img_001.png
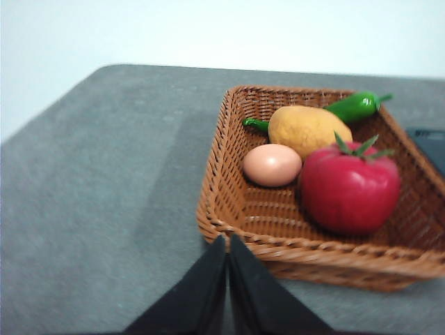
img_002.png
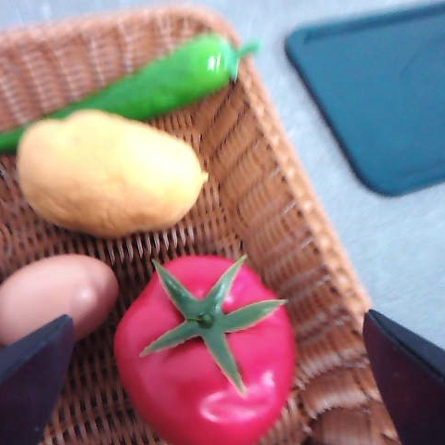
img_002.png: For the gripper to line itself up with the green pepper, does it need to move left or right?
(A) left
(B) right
(A) left
